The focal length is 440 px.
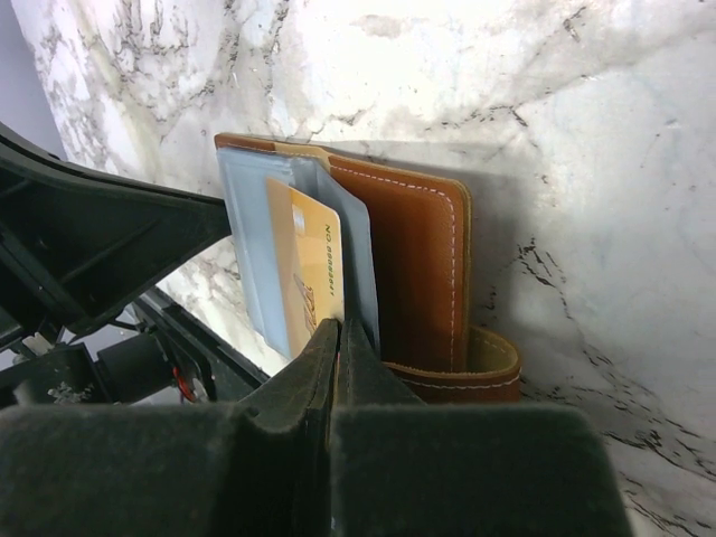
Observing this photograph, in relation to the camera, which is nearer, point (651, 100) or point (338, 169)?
point (651, 100)

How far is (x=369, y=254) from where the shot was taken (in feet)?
0.408

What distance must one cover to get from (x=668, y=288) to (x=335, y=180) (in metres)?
0.097

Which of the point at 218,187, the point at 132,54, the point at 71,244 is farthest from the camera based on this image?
the point at 132,54

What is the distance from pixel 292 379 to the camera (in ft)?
0.298

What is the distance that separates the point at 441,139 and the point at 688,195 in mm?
59

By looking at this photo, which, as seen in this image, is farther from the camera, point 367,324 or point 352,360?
point 367,324

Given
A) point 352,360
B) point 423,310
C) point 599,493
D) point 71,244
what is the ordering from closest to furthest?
1. point 599,493
2. point 352,360
3. point 423,310
4. point 71,244

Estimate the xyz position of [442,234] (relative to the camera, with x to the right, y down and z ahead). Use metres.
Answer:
(0.021, -0.009, 0.114)

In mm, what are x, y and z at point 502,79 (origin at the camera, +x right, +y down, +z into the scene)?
(33, -44, 100)

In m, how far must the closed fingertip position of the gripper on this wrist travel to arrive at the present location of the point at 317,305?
0.015

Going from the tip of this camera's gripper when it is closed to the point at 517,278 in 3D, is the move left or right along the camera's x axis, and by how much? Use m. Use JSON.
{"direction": "right", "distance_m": 0.047}

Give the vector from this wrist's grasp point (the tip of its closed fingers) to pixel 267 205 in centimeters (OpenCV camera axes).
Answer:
(-3.0, -4.5, 2.3)

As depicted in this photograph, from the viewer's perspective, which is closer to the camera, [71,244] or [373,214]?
[373,214]

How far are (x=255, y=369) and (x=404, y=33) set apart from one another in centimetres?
24.0

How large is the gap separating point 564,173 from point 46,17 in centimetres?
48.2

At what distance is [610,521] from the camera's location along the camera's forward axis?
0.092 feet

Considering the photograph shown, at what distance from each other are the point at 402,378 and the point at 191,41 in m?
0.186

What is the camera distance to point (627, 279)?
0.095 metres

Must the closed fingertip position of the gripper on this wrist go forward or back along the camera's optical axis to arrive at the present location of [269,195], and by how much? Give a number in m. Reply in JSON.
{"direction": "forward", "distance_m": 0.020}

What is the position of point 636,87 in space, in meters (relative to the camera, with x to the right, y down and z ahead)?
(0.052, -0.034, 0.082)

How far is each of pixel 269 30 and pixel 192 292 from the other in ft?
0.767

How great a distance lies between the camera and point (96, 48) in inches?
12.37

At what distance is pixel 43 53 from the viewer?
450 millimetres

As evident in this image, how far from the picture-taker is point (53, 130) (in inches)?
22.53

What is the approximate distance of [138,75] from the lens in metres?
0.270

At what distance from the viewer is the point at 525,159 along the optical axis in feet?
0.338
